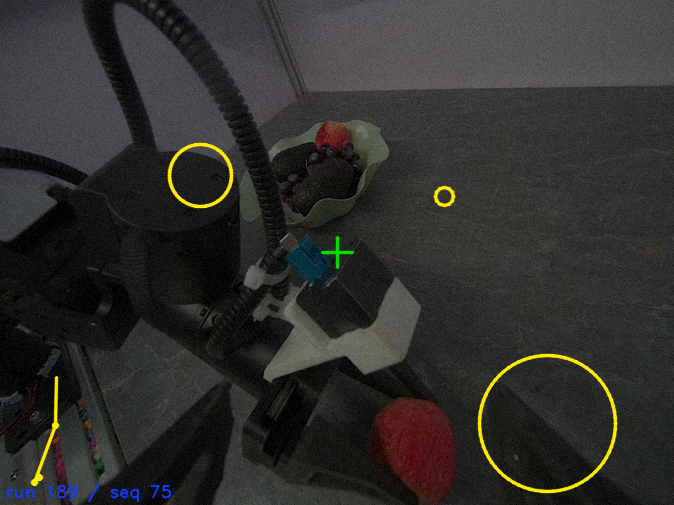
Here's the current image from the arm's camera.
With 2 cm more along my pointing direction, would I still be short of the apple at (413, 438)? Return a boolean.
True
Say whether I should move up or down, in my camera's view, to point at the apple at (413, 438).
down
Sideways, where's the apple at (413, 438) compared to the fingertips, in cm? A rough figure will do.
3 to the right
